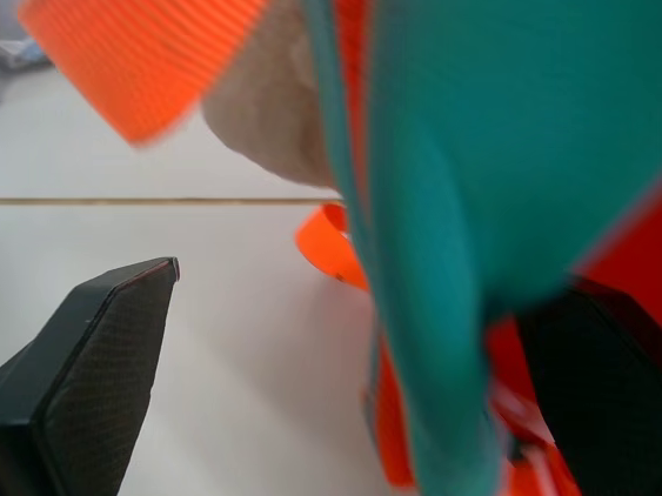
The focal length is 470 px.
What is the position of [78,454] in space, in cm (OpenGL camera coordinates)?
(-3.3, -2.7, -6.0)

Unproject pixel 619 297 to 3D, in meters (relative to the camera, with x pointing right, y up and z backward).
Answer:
(0.044, -0.008, -0.072)

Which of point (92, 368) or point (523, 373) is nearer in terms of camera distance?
point (92, 368)

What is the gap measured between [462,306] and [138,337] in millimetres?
55

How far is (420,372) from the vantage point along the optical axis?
0.239ft

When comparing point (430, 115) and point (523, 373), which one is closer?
point (430, 115)

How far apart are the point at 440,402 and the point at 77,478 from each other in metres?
0.054

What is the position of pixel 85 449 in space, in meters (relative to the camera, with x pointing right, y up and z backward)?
(-0.033, -0.027, -0.061)

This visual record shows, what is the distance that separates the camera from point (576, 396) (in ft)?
0.253

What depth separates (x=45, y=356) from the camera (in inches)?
2.38

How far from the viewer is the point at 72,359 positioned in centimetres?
6.0

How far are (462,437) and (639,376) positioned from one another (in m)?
0.030

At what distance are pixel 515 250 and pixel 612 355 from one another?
0.021 m

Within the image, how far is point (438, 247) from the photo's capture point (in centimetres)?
6.5

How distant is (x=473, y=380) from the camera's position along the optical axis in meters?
0.076

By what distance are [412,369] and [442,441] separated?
0.059 feet

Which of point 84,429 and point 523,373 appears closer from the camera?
point 84,429

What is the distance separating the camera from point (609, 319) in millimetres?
70

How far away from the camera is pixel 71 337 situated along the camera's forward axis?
6.3cm

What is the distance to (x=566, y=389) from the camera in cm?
7.9

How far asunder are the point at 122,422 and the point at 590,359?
0.075 m
